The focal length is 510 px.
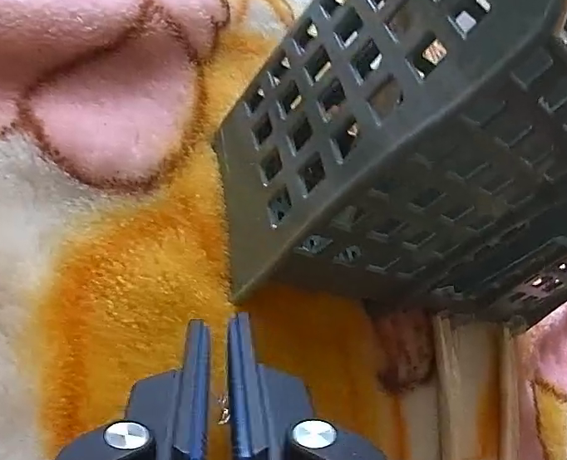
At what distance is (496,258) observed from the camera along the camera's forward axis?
17.6cm

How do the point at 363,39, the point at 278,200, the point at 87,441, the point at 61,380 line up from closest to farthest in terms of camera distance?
the point at 87,441
the point at 61,380
the point at 363,39
the point at 278,200

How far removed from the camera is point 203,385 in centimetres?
9.6

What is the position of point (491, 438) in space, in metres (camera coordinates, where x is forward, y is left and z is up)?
(0.186, -0.088, -0.085)

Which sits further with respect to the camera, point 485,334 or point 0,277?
point 485,334

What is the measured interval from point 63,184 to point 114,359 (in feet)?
0.16

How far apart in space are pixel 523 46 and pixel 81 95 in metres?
0.12

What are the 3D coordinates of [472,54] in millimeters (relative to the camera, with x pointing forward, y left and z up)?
(93, -38, 34)

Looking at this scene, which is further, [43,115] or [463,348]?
[463,348]

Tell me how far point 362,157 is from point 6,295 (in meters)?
0.09

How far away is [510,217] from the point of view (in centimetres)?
14.0

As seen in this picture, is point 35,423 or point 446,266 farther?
point 446,266

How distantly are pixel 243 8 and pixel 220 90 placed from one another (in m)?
0.06

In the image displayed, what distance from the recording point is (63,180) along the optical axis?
0.12 metres

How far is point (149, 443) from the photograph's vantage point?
0.250 ft

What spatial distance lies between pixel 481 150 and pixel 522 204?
0.03 m

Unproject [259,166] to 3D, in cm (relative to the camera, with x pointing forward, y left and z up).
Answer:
(15.0, 0.7, 1.9)

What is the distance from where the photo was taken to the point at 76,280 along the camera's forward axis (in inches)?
4.48

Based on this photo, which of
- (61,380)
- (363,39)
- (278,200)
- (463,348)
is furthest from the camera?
(463,348)

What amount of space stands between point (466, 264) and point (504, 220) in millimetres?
28

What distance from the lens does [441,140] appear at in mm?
107

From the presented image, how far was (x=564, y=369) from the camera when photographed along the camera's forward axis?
0.27 m

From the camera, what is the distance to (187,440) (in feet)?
0.27
